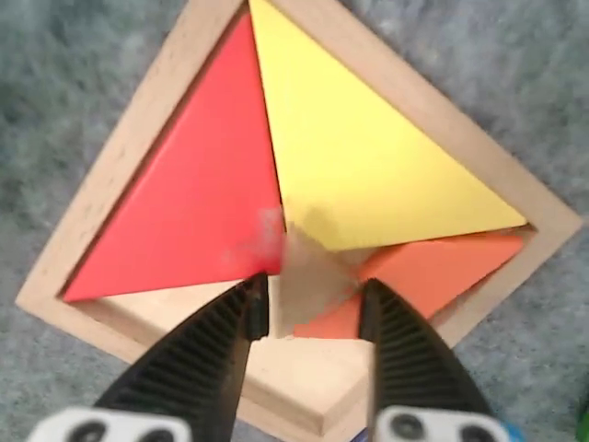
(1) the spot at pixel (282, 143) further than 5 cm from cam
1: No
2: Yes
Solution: 2
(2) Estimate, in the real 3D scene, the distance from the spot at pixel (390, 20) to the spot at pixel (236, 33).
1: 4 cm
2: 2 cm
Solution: 1
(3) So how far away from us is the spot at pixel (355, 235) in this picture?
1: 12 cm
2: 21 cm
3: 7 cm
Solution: 1
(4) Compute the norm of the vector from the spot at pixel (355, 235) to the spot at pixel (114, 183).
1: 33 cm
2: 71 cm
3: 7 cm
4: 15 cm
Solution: 3
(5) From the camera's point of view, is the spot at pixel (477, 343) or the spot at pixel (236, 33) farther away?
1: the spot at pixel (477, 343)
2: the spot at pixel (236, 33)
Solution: 1
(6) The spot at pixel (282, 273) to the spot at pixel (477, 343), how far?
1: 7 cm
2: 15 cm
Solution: 1
